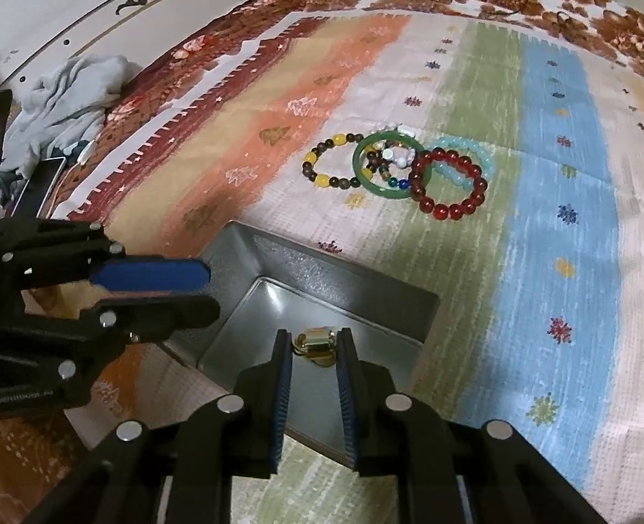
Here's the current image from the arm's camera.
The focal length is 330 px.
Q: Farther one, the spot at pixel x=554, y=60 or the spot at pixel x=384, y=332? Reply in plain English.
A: I'd go with the spot at pixel x=554, y=60.
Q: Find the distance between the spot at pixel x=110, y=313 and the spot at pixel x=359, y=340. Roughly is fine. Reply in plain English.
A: Looks like 6 in.
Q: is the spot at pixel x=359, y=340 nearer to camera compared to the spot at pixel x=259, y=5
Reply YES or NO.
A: YES
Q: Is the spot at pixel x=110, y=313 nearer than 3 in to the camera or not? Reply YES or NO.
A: NO
